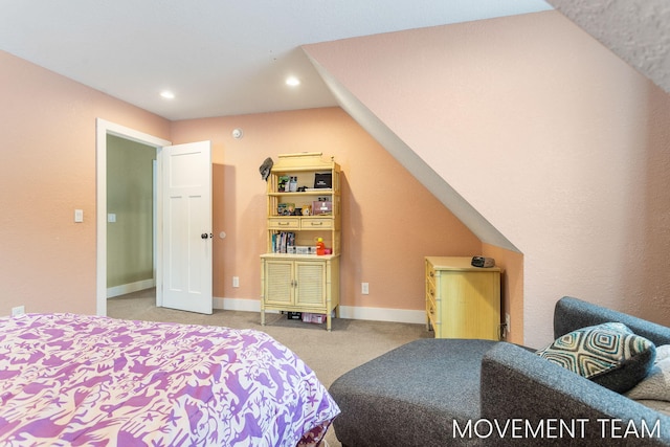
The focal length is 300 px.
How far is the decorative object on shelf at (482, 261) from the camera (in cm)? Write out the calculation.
Endpoints: (470, 261), (495, 263)
Actual size ≈ 19.6 cm
Size in pixels = sqrt((495 - 470)^2 + (263 - 261)^2) = 25 px
Distance = focal length * actual size / size in pixels = 300 * 19.6 / 25 = 235.2 cm
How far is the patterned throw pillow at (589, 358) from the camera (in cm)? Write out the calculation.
Endpoints: (560, 336), (645, 378)
Actual size ≈ 30.1 cm
Size in pixels = sqrt((645 - 560)^2 + (378 - 336)^2) = 95 px
Distance = focal length * actual size / size in pixels = 300 * 30.1 / 95 = 95.1 cm
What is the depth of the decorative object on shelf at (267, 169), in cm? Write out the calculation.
Endpoints: (271, 157), (262, 179)
Actual size ≈ 26.2 cm
Size in pixels = sqrt((271 - 262)^2 + (179 - 157)^2) = 24 px
Distance = focal length * actual size / size in pixels = 300 * 26.2 / 24 = 327.5 cm
